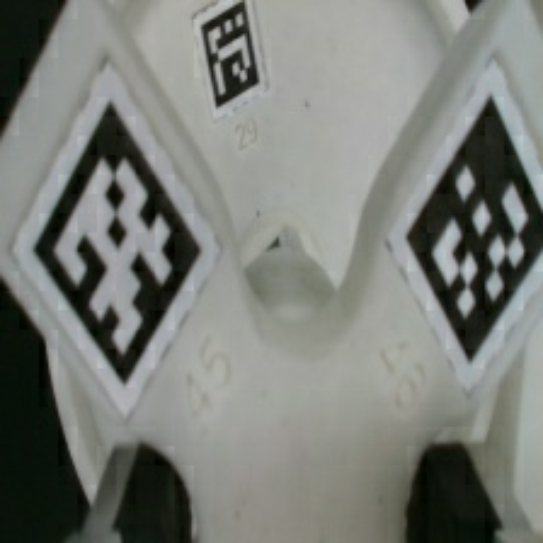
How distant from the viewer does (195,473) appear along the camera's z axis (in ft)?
0.21

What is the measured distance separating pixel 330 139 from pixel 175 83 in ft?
0.23

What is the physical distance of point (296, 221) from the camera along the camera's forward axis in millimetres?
177

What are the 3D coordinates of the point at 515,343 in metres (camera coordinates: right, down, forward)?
(0.038, 0.007, 0.061)

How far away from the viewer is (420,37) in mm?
168

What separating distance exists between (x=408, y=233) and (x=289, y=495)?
3.1 cm

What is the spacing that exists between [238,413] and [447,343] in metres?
0.03

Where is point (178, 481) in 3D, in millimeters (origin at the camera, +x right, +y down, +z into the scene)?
(-16, 20, 65)

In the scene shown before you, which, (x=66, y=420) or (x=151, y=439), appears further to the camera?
(x=66, y=420)

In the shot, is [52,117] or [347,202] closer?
[52,117]

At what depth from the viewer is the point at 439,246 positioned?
0.187 ft

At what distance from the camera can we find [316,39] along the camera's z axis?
170 millimetres

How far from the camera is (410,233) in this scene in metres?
0.06

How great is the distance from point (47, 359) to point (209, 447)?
0.536 ft

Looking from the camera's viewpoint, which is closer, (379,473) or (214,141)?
(379,473)

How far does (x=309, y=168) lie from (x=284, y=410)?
12.2cm

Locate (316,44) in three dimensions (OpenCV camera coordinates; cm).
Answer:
(1.8, -5.5, 17.0)

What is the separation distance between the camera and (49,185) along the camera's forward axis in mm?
53

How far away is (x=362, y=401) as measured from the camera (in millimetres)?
63

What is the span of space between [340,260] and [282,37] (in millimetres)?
63

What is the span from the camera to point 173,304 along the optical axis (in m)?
0.06
